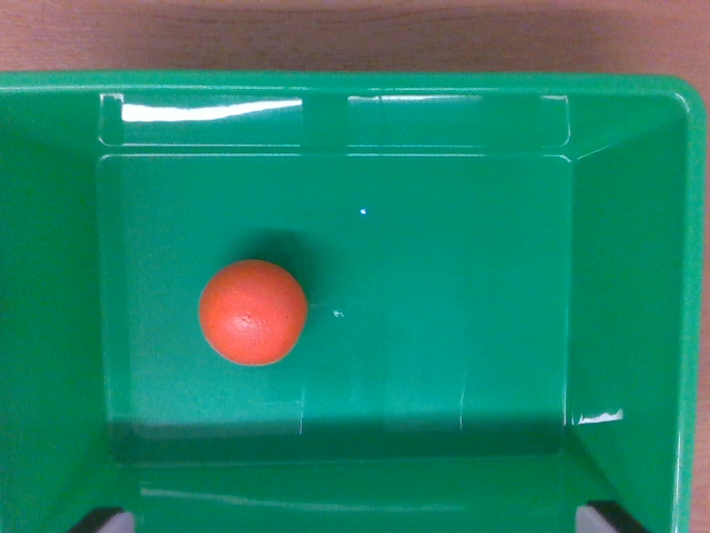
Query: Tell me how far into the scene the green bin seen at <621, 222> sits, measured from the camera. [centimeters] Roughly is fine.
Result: 44cm
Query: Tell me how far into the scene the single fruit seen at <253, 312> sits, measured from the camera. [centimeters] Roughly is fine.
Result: 44cm
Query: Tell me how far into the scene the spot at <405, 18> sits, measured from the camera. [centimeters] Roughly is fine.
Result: 49cm
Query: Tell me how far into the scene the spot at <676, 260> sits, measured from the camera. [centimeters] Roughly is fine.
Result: 39cm
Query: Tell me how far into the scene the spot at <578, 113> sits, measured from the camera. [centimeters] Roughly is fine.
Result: 40cm
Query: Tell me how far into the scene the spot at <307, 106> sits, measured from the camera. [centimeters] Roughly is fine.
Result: 39cm
